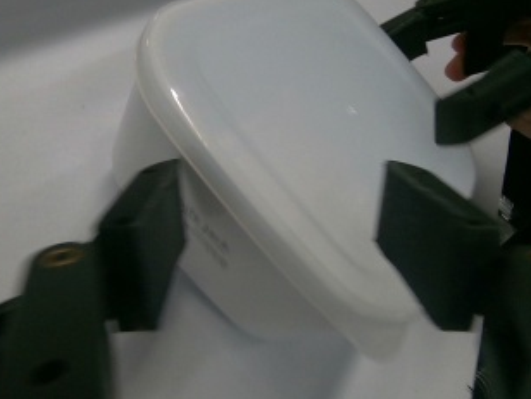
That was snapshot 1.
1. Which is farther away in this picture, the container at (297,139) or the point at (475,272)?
the container at (297,139)
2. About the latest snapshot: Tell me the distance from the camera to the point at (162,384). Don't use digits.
five inches
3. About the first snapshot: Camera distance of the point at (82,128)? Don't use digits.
six inches
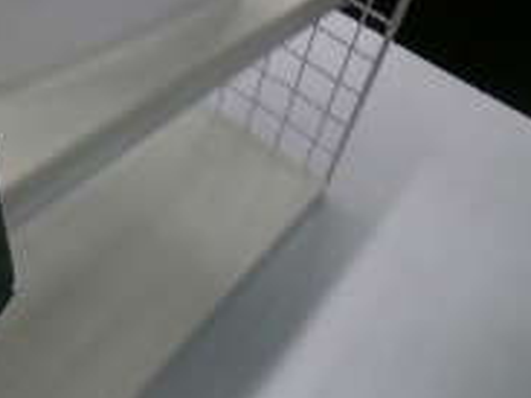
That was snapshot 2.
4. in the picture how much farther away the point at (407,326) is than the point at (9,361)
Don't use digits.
three inches
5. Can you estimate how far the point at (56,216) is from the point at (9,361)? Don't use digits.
four inches
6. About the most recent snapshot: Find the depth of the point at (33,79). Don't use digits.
six inches
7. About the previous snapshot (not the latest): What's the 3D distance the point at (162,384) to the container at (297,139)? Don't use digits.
four inches
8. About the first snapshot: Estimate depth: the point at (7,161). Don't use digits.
five inches
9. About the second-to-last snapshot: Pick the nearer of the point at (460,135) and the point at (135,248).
the point at (135,248)
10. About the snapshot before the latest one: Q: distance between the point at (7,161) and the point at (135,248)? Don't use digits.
four inches
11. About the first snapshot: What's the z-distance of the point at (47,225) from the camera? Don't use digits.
five inches
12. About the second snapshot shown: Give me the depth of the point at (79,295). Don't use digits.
thirteen inches
